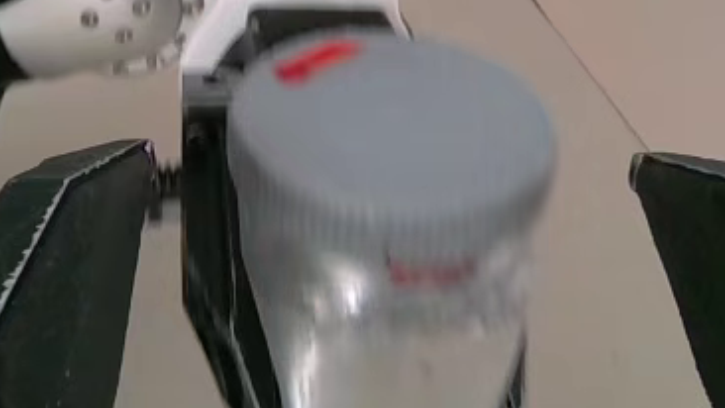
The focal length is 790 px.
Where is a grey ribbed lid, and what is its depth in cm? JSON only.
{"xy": [383, 145], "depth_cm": 10.7}
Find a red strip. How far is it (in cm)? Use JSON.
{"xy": [327, 56], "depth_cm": 12.6}
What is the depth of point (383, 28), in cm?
19.2
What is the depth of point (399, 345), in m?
0.107
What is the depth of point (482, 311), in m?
0.108
